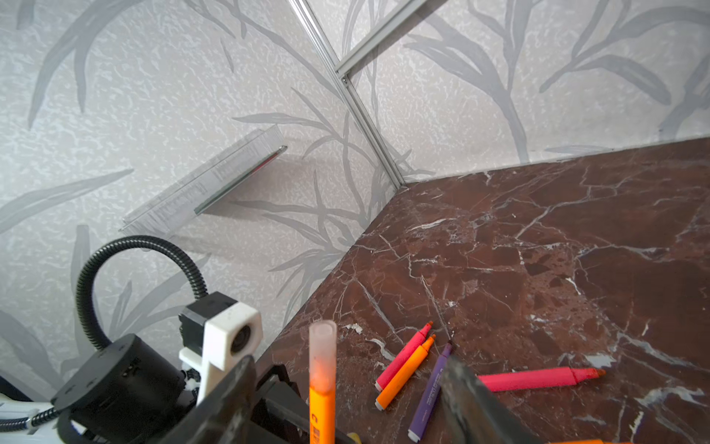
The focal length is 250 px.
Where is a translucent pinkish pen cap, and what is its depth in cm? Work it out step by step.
Pixel: (324, 329)
Edges: (323, 320), (323, 393)
Size in pixels = 393 - 320 = 73 px
Physical size ~ 3.9 cm
Distance from the camera = focal length * physical size / size in pixels = 250 * 3.9 / 73 = 13.4 cm
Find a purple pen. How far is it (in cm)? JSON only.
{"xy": [418, 426], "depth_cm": 29.3}
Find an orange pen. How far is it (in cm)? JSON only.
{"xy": [420, 353], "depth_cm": 35.8}
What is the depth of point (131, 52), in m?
0.517
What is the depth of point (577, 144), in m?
0.495
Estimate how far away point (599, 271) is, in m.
0.312
